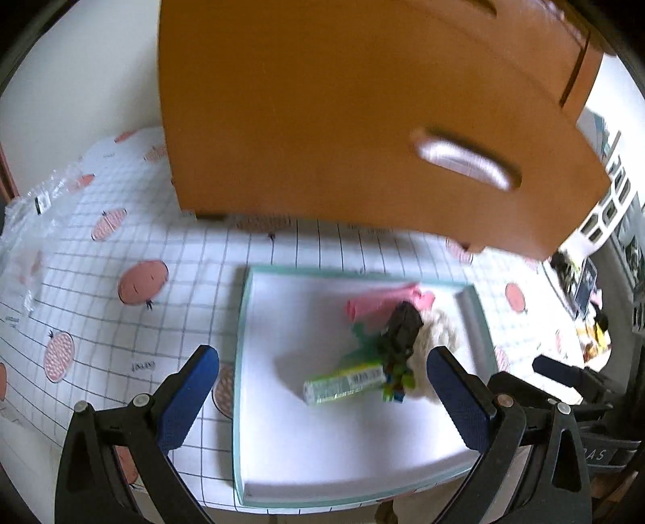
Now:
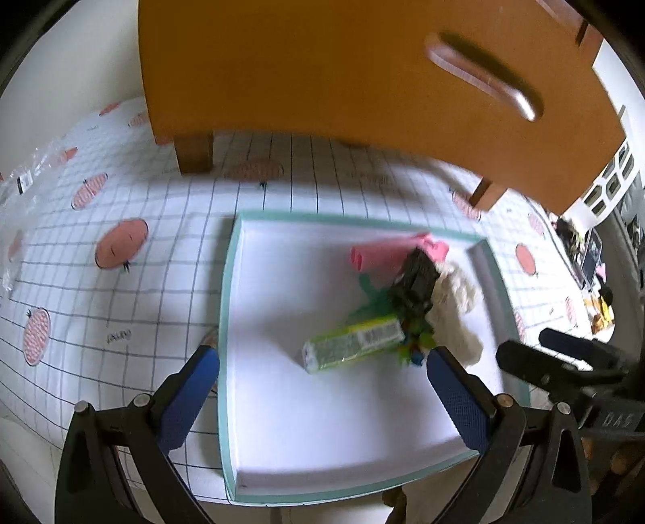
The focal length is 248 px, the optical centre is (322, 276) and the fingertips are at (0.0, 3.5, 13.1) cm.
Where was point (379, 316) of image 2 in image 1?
[367, 361]
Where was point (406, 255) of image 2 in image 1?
[395, 307]
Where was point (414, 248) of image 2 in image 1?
[402, 301]
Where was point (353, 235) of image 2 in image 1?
[350, 287]
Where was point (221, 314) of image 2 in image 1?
[237, 354]
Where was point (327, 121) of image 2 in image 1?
[327, 206]
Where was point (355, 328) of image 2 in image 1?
[345, 372]
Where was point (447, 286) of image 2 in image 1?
[428, 335]
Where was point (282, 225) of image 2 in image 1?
[288, 277]
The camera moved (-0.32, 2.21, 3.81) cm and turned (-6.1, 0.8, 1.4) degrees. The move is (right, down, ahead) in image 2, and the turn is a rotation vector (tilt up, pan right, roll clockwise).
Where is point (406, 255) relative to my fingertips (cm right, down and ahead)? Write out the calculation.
Match in image 1: (395, 307)
Lens distortion: too large to triangulate
Estimated depth ≈ 21.5 cm
Right of the camera ≈ 7.7 cm
Down from the camera ≈ -1.9 cm
Offset = (right, down, depth) − fingertips = (7.7, -1.9, 21.5) − (0.0, 3.5, 13.1) = (7.7, -5.4, 8.4) cm
Between the fingers? no
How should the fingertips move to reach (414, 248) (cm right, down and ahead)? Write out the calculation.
Match in image 1: (402, 301)
Lens distortion: small
With the camera's turn undone = (402, 301) rotated by (6.1, -0.8, -1.4) degrees = (398, 273)
Parallax in y = 273 − 248 = 25 px
Pixels from centre = 273 − 276 = -3 px
Depth = (focal length × move down − pixels from centre × move ahead) / parallax = (248 × 2.21 − (-3) × 3.81) / 25 = (548.08 − (-11.43)) / 25 = 559.51 / 25 = 22.4 cm
Right of the camera ≈ 8.8 cm
Down from the camera ≈ -2.7 cm
Offset = (right, down, depth) − fingertips = (8.8, -2.7, 22.4) − (0.0, 3.5, 13.1) = (8.8, -6.2, 9.3) cm
Between the fingers? no
